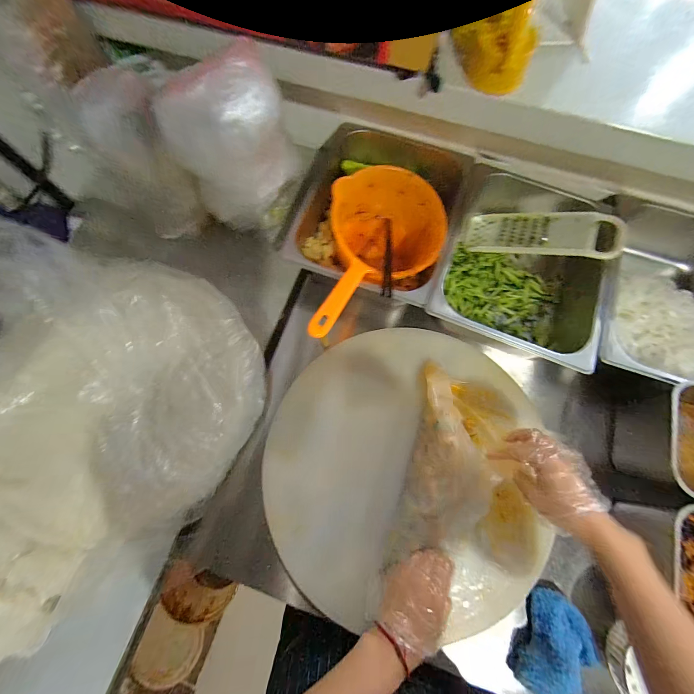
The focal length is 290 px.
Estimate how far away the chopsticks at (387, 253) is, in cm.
49.0
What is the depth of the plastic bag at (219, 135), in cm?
46.1
